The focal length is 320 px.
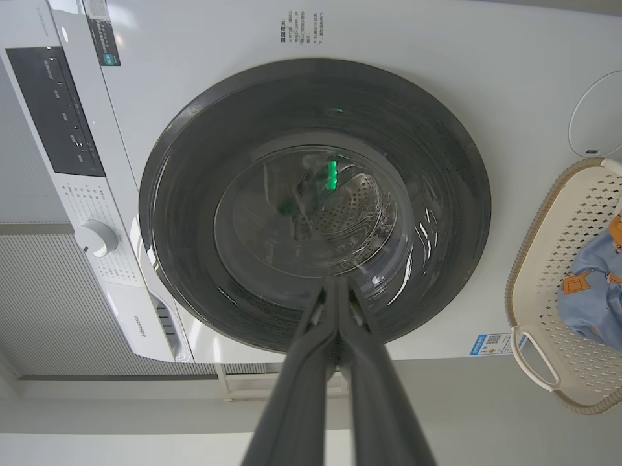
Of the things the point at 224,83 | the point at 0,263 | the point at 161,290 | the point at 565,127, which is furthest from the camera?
the point at 0,263

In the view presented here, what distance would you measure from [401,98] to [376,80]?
3.2 centimetres

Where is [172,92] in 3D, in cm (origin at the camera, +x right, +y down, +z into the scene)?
(-15.2, -15.4, 35.1)

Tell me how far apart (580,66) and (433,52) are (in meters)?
0.176

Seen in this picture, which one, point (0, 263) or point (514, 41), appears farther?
point (0, 263)

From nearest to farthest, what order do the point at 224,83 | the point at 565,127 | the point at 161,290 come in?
the point at 224,83
the point at 565,127
the point at 161,290

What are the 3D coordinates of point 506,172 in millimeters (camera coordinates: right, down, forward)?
(261, -81, 407)

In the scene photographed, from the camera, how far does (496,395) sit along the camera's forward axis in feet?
2.463

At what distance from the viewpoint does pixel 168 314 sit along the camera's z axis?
558 millimetres

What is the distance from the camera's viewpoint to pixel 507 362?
28.46 inches

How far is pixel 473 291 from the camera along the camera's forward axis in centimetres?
52.8

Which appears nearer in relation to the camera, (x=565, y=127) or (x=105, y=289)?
(x=565, y=127)

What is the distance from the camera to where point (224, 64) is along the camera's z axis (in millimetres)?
335

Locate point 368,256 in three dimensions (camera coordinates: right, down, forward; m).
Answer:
(0.095, 0.039, 0.513)

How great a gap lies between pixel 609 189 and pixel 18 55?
2.350 ft

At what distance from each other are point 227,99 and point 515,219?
0.420 meters

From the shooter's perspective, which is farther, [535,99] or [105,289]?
[105,289]

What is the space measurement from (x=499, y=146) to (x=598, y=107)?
0.125 meters

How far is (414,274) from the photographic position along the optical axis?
18.93 inches

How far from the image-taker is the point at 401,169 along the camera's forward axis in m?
0.391

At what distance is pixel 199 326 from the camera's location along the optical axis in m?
0.569

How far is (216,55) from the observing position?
32.9 centimetres

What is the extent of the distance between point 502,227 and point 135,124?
51.0 centimetres
